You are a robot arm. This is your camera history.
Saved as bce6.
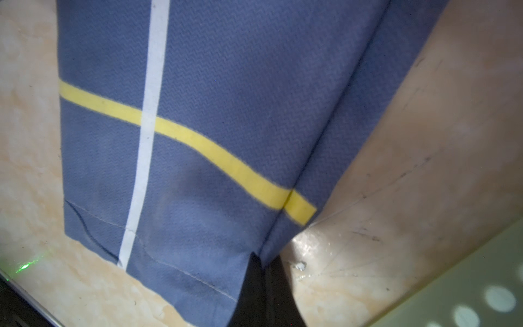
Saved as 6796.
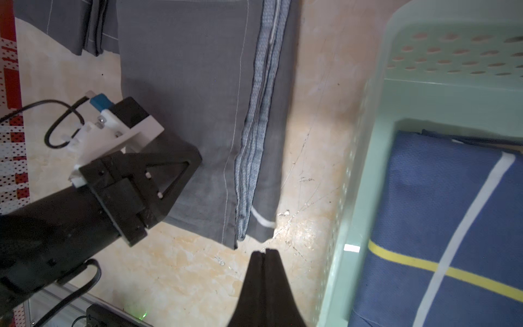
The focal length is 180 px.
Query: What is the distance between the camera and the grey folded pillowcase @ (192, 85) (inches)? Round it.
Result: 8
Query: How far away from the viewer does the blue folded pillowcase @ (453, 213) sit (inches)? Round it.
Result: 6
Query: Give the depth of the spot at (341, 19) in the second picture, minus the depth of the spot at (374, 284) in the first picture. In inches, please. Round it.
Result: 3
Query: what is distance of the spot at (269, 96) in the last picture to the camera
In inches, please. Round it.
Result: 8
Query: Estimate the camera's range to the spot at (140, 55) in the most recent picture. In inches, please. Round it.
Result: 9
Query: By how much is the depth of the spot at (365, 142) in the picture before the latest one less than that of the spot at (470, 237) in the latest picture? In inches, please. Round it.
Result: 3
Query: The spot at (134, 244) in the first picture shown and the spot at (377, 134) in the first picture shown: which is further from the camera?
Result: spot at (134, 244) in the first picture shown
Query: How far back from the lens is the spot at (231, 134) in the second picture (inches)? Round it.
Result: 8
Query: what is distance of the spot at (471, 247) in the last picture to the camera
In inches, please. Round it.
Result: 6
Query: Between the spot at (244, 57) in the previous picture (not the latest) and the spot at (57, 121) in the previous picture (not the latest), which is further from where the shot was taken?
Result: spot at (57, 121) in the previous picture (not the latest)
